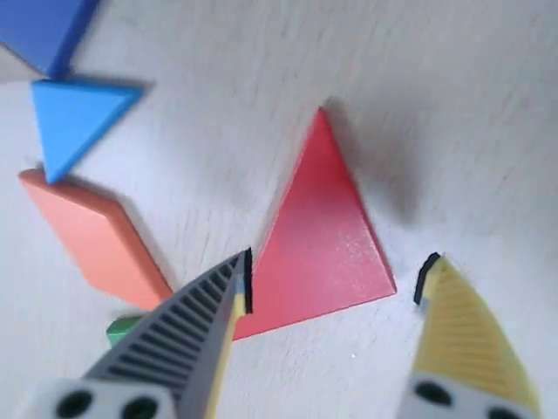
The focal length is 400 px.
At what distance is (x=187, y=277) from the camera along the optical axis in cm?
15.8

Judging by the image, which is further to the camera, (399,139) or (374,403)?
(374,403)

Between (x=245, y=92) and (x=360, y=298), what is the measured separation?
8.4cm

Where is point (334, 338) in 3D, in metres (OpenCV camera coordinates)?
(0.026, 0.053, 0.159)

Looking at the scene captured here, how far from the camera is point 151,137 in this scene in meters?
0.14

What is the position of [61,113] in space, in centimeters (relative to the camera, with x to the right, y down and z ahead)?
(-6.8, -3.0, 13.1)

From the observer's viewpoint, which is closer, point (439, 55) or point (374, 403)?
point (439, 55)

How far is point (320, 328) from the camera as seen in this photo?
158 millimetres

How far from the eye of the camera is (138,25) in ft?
0.40

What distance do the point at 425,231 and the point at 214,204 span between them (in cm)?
7.4

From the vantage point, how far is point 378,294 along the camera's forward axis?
0.475 feet

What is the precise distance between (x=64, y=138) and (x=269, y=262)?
83mm

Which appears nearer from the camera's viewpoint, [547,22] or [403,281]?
[547,22]

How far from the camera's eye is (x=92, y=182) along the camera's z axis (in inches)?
5.80

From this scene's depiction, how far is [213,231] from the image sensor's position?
0.484 feet

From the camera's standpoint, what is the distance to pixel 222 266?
4.55 inches

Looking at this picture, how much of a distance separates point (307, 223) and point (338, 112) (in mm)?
39

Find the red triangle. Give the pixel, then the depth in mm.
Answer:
[317, 235], 139 mm
